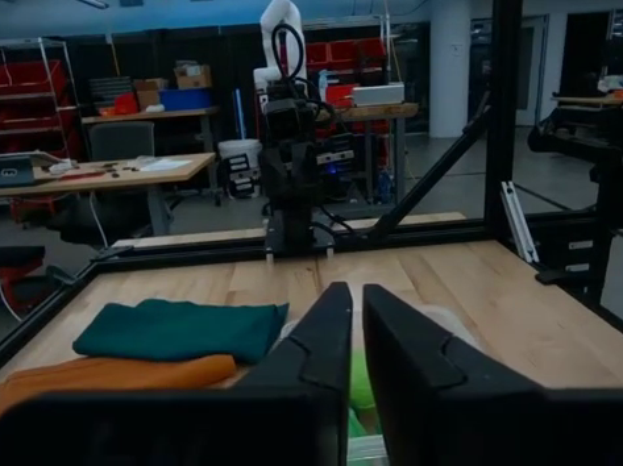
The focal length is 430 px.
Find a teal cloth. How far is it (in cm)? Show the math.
Pixel: (166, 329)
Edge pixels: (86, 327), (279, 334)
Size in the image = √((279 - 86)² + (334 - 327)²) = 193 px
Actual size ≈ 24.1 cm
Depth = focal length × actual size / size in the image = 430 × 24.1 / 193 = 53.7 cm
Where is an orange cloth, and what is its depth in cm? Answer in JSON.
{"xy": [87, 373], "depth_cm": 46.8}
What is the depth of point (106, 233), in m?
2.59
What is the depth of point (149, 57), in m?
4.29
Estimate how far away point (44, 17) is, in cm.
429.6
